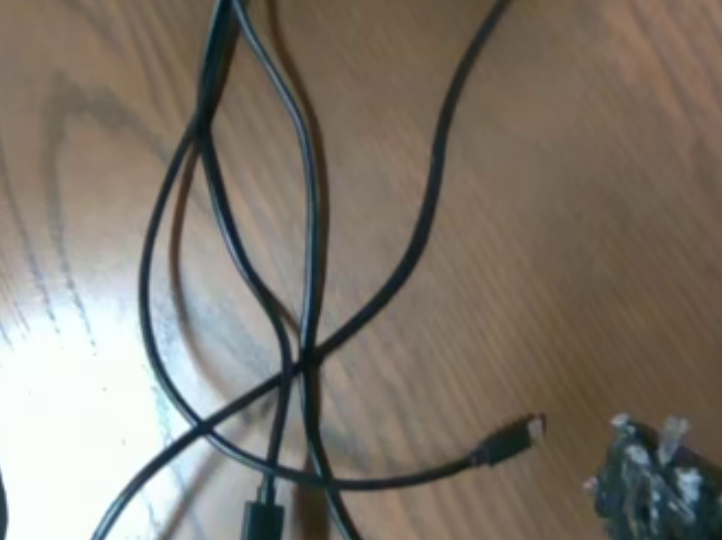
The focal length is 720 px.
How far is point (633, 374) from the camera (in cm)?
28.7
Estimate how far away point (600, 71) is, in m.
0.307
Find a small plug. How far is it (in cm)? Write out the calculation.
Location: (512, 442)
Edge pixels: (473, 459), (545, 423)
Size in the image = sqrt((545 - 473)**2 + (459 - 423)**2) = 80 px
Real size ~ 3.3 cm
Depth = focal length * real size / size in the image = 720 * 3.3 / 80 = 29.7 cm
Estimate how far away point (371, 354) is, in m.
0.300
